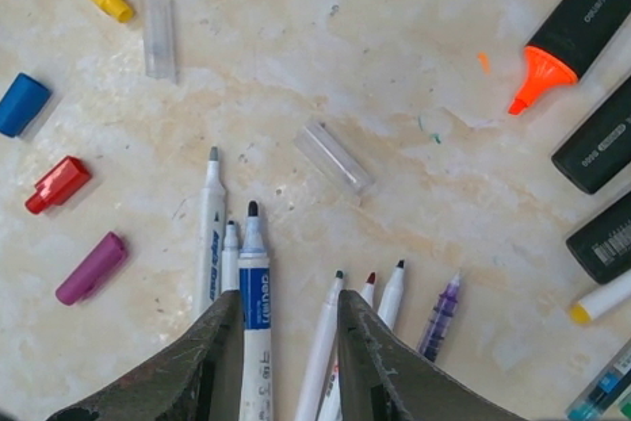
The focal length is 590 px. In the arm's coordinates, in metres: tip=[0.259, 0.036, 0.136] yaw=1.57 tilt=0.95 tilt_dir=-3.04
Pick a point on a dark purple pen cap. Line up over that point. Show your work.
Dark purple pen cap: pixel (104, 260)
Where the gripper would land: (334, 289)
Offset right in the image ≈ -0.111 m
Offset up in the image ≈ 0.013 m
Image right, in the arm's axes = (cos(yaw), sin(yaw)) = (cos(1.57), sin(1.57)) = (0.001, 1.000)
Image up, in the arm's axes = (-sin(yaw), cos(yaw)) = (-1.000, 0.001)
Move = offset right * image right + offset up * image up = -0.111 * (0.001, 1.000) + 0.013 * (-1.000, 0.001) = (-0.013, -0.111) m
New position = tip + move = (0.259, 0.036) + (-0.013, -0.111) = (0.246, -0.075) m
Distance to move = sqrt((-0.013)^2 + (-0.111)^2) = 0.112 m
Lined up before moving (within 0.02 m)? 0.112 >= 0.02, so no
